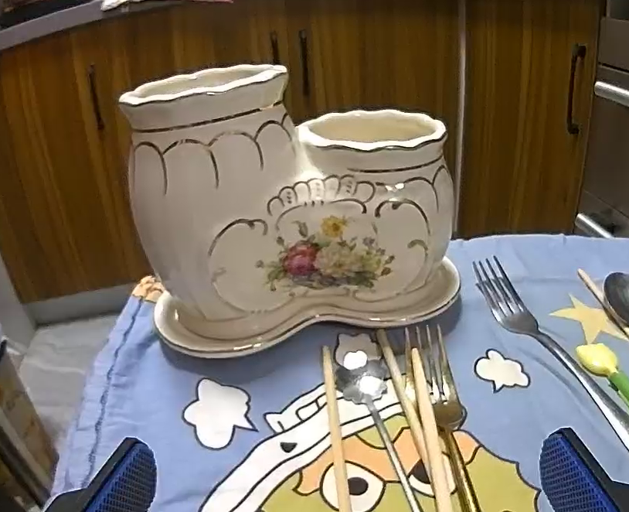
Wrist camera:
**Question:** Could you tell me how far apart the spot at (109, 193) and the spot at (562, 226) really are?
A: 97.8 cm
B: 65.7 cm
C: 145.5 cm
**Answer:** A

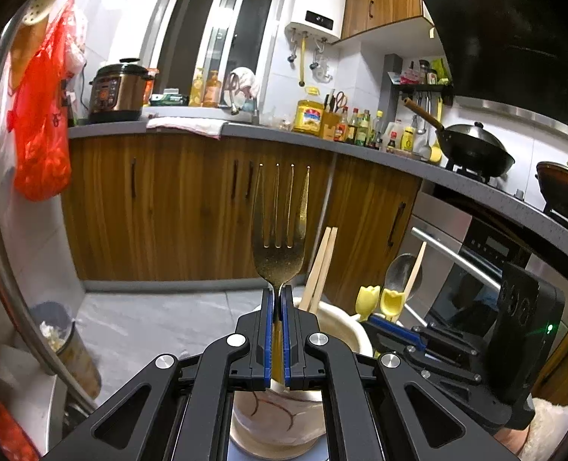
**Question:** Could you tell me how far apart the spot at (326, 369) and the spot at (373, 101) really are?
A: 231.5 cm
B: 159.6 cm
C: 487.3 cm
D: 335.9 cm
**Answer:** B

